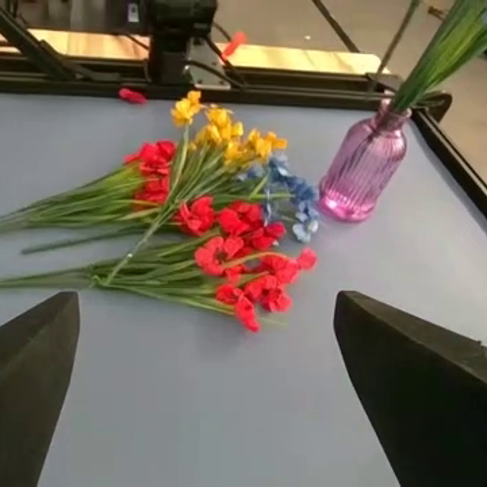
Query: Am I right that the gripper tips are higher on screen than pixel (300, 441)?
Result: Yes.
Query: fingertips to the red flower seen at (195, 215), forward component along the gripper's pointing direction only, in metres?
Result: 0.300 metres.
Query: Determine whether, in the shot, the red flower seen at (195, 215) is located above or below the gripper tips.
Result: Above.
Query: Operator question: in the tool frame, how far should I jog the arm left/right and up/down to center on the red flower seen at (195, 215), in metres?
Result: Right: 0.004 metres; down: 0.068 metres.
